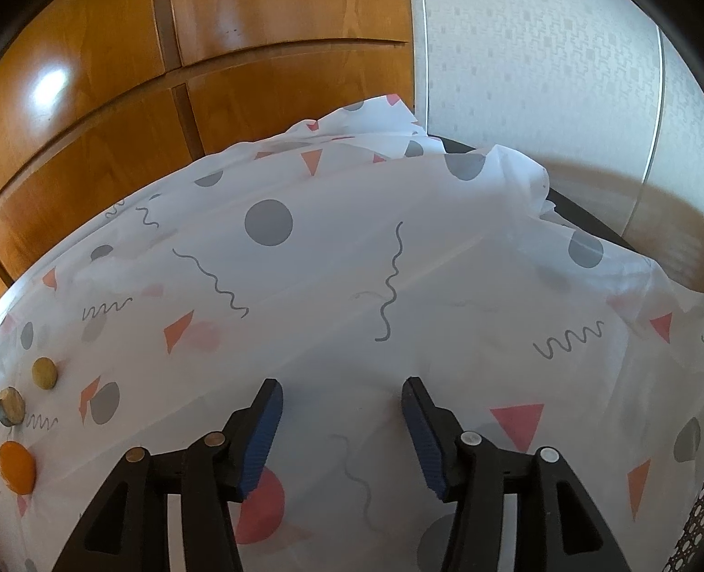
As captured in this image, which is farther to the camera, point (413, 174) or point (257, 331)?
point (413, 174)

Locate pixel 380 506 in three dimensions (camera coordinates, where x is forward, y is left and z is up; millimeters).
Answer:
(81, -11, -81)

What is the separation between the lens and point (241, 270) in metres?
0.17

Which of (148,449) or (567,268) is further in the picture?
(567,268)

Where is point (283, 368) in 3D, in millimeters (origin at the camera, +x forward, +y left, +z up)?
(127, 32, -39)

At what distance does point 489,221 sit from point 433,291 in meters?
0.07

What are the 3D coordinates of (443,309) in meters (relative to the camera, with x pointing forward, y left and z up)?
(0.146, -0.050, -0.012)

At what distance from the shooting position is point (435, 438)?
0.07m

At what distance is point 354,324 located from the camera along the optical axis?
142 mm

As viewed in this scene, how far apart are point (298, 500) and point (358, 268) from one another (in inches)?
5.05

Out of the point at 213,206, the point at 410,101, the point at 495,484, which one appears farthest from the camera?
the point at 410,101

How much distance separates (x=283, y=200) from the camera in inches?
6.46

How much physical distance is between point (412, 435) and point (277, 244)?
5.26 inches

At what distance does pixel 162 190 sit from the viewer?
28.0cm

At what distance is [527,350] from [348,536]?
12.1 centimetres

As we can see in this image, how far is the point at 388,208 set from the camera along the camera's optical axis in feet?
0.56

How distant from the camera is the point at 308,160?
0.26 meters

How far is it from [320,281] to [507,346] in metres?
0.11

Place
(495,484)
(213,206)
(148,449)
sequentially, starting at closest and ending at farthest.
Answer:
(495,484) → (148,449) → (213,206)

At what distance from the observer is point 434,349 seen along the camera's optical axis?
0.426 ft

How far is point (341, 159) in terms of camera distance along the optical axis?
0.26 meters

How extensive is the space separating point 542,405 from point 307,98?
432 millimetres

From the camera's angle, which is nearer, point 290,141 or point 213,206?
point 213,206
